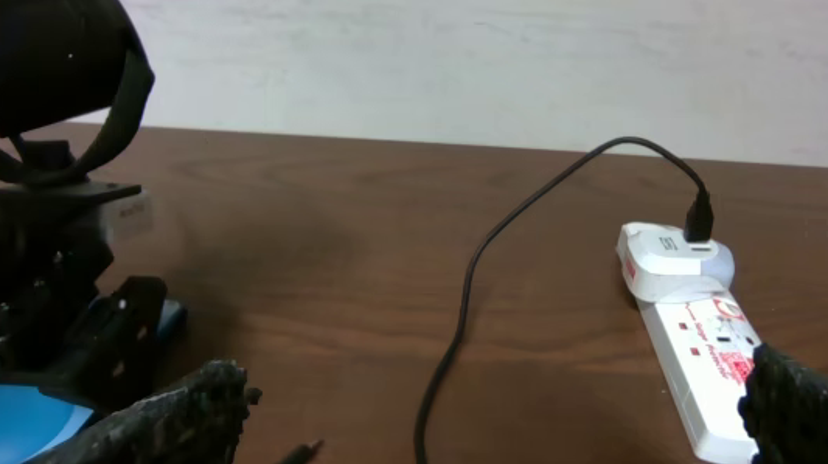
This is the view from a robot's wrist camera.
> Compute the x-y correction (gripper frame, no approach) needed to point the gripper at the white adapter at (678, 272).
Right 13.1 centimeters; down 10.0 centimeters.
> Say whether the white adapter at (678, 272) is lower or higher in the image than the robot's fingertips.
Higher.
